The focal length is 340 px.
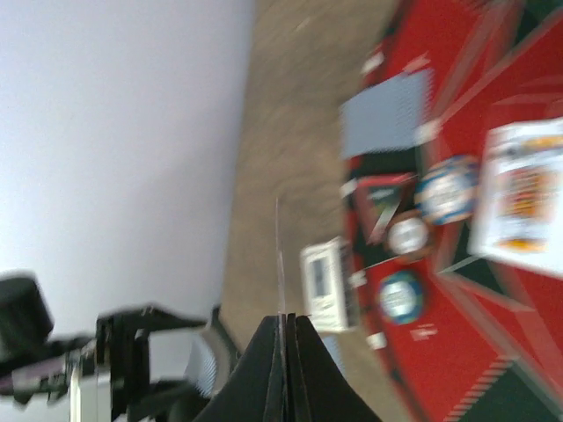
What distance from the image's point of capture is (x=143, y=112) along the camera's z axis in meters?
0.65

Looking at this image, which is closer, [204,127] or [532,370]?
[532,370]

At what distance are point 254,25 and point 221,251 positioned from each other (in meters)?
0.47

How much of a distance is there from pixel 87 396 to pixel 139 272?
463 millimetres

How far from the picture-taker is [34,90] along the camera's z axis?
574 millimetres

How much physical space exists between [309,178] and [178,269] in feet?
1.42

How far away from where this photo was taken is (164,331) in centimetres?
34.5

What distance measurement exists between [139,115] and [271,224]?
1.136 feet

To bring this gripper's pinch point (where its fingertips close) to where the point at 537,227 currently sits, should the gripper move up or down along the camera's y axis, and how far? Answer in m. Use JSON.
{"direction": "up", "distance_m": 0.025}

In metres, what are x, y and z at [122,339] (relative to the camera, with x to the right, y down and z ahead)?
(-0.155, 0.127, 0.336)

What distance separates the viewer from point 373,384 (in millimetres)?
317

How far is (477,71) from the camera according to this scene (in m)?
0.24

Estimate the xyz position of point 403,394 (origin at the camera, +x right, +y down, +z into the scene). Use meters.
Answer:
(0.103, 0.152, 0.283)

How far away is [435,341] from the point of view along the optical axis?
0.844 ft

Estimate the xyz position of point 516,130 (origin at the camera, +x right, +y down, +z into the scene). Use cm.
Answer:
(14.8, -5.0, 21.2)

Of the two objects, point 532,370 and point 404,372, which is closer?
point 532,370

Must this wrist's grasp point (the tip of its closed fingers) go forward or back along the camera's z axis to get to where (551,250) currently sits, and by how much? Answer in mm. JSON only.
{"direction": "forward", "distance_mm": 96}

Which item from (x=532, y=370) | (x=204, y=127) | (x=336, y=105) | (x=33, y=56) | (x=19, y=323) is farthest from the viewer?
(x=204, y=127)

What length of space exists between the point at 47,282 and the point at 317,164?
56.1cm

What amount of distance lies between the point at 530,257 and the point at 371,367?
0.18 meters

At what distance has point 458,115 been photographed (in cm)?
25.0

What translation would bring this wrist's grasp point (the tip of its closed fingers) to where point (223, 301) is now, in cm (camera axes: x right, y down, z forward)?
(-12.1, 15.7, 62.6)

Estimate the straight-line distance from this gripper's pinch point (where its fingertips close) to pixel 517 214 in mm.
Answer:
186

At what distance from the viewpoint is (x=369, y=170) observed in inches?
13.10

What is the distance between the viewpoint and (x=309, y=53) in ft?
1.49

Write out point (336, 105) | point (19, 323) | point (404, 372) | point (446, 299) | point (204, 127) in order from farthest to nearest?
point (204, 127), point (336, 105), point (19, 323), point (404, 372), point (446, 299)

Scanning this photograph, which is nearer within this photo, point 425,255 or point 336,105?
point 425,255
